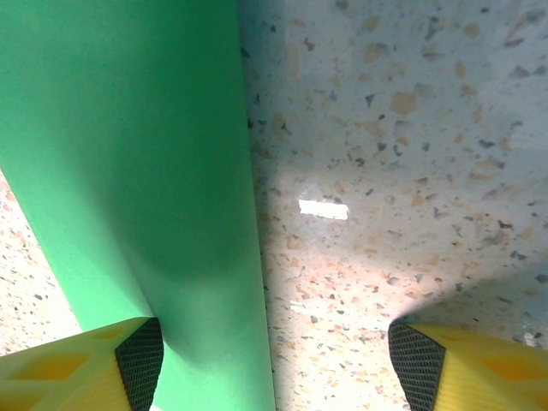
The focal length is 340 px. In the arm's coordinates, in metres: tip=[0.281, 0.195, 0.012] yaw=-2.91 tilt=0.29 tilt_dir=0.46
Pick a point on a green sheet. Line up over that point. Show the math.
Green sheet: at (124, 149)
Going straight down, the gripper lands at: (286, 314)
Gap right in the picture ≈ -0.037 m
Gap up in the picture ≈ 0.051 m
Picture right, in the arm's axes = (cos(yaw), sin(yaw)) = (cos(-2.91), sin(-2.91)) = (-0.973, -0.230)
Picture up, in the arm's axes = (-sin(yaw), cos(yaw)) = (0.230, -0.973)
Move = gap right × picture right + gap up × picture up = -0.037 × (-0.973, -0.230) + 0.051 × (0.230, -0.973) = (0.048, -0.041) m
Goal = tip + move = (0.281, 0.195) + (0.048, -0.041) = (0.329, 0.154) m
Distance to move = √(0.048² + (-0.041)²) = 0.063 m
Lined up before the move (within 0.02 m)? 0.063 ≥ 0.02, so no
